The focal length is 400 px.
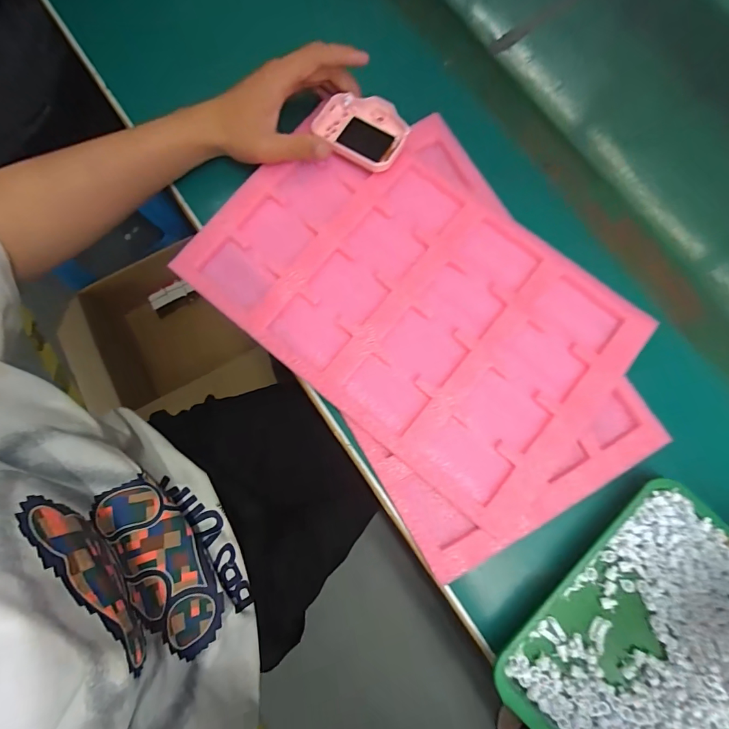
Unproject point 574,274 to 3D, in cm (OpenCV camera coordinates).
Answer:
(18.7, -8.0, 35.4)

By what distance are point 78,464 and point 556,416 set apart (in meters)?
0.405

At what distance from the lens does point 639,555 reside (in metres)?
0.323

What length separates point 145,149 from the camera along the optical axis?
354 millimetres

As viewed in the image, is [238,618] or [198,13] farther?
[198,13]

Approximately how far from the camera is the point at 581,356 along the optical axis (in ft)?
1.110

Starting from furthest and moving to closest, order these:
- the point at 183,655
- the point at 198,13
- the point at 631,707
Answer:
the point at 198,13
the point at 183,655
the point at 631,707

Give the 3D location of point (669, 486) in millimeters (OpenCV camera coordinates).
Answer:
(242, 97, 315)

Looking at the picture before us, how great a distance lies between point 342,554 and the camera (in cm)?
56.9

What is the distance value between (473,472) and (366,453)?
91mm

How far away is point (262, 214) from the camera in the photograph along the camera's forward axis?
368mm

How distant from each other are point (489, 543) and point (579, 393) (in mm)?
145

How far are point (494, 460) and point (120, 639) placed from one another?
0.289 metres

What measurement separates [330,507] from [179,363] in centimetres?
68.5

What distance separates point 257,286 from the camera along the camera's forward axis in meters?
0.356

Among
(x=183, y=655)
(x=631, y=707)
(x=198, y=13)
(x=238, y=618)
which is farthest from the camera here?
(x=198, y=13)

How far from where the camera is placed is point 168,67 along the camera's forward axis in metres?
0.651

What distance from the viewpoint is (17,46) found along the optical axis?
588mm

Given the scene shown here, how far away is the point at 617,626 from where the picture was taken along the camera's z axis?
1.078 feet

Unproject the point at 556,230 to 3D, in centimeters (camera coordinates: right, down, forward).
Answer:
(20.5, -14.4, 42.5)

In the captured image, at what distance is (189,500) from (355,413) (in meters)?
0.247

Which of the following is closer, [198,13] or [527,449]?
[527,449]

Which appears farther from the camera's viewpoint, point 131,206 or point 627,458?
point 131,206
